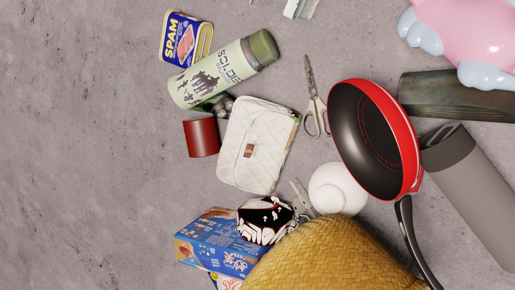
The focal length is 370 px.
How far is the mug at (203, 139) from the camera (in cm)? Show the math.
Edges: (198, 117), (206, 156)
Real size parallel to the image plane ~ 9.2 cm
Size in the image = sqrt((206 - 198)**2 + (156 - 117)**2) = 40 px
Depth = focal length * real size / size in the image = 370 * 9.2 / 40 = 85.1 cm
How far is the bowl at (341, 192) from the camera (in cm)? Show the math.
Edges: (308, 194), (368, 194)
Real size parallel to the image plane ~ 11.7 cm
Size in the image = 368 - 308 = 60 px
Depth = focal length * real size / size in the image = 370 * 11.7 / 60 = 72.2 cm
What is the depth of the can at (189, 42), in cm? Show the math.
Edges: (191, 15), (180, 67)
Real size parallel to the image plane ~ 11.5 cm
Size in the image = sqrt((191 - 180)**2 + (67 - 15)**2) = 53 px
Depth = focal length * real size / size in the image = 370 * 11.5 / 53 = 80.3 cm
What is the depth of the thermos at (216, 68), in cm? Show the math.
Edges: (170, 96), (275, 41)
Real size parallel to the image plane ~ 24.0 cm
Size in the image = sqrt((275 - 170)**2 + (96 - 41)**2) = 119 px
Depth = focal length * real size / size in the image = 370 * 24.0 / 119 = 74.6 cm
